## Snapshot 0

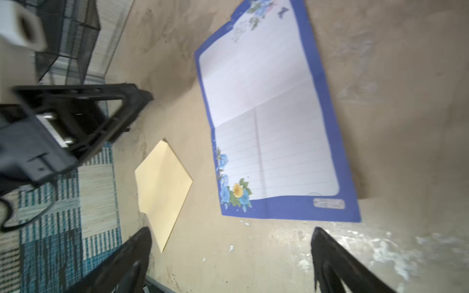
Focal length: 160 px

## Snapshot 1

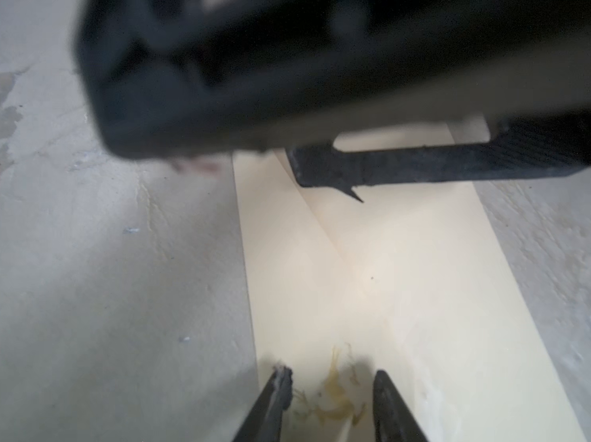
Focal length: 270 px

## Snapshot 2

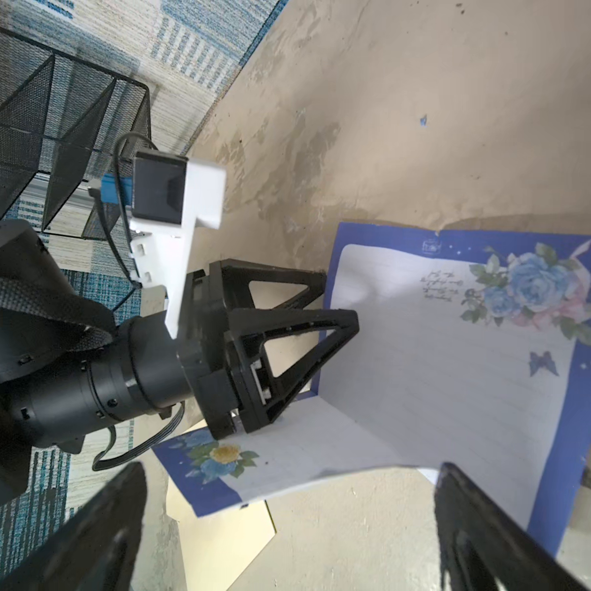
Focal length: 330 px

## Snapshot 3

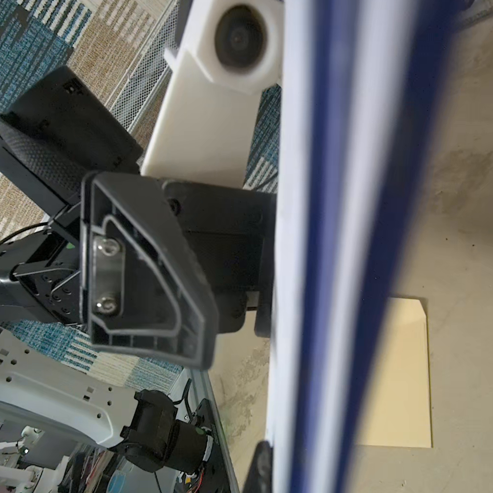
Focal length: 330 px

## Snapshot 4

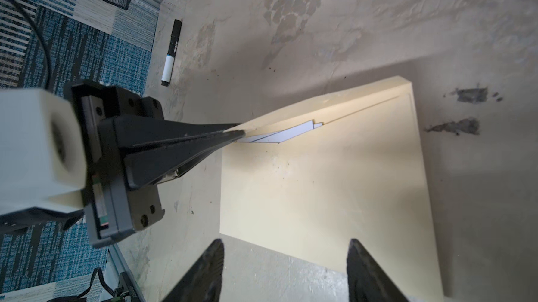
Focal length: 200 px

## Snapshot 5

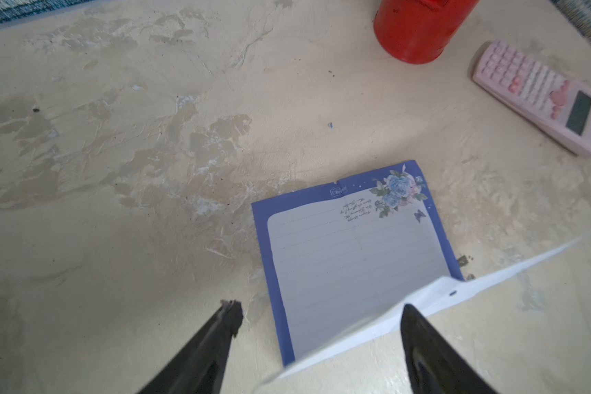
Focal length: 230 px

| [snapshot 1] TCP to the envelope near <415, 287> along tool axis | 2 centimetres |
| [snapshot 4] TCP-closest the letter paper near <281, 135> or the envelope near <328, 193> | The envelope |
